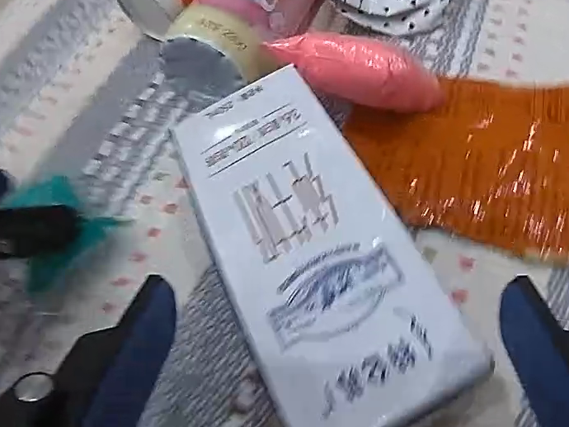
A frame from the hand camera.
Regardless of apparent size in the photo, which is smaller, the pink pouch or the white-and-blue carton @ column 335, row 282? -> The pink pouch
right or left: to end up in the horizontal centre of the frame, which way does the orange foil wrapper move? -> Left
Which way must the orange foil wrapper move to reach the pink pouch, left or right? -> Left
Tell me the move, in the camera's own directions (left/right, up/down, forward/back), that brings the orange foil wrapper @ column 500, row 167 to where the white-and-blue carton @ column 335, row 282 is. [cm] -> 6.2 cm to the left, 3.0 cm down, 5.3 cm back
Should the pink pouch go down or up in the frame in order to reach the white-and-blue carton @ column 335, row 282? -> Down
